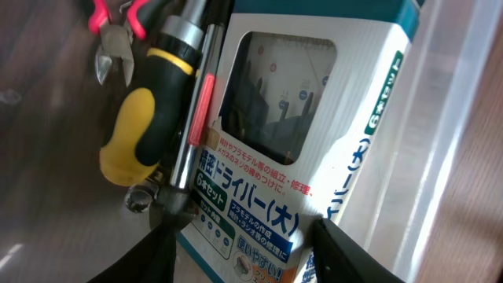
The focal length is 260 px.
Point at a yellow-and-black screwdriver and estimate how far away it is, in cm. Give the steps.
Position in the image: (131, 152)
Endpoints: (139, 82), (182, 102)
Apparent span = √((182 − 139)² + (102 − 82)²) = 47 px
Actual span ≈ 2.0 cm
Distance from the camera = focal length × actual span / apparent span = 260 × 2.0 / 47 = 11.1 cm
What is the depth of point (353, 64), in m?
0.08
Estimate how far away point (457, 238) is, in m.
0.22
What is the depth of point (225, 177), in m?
0.11
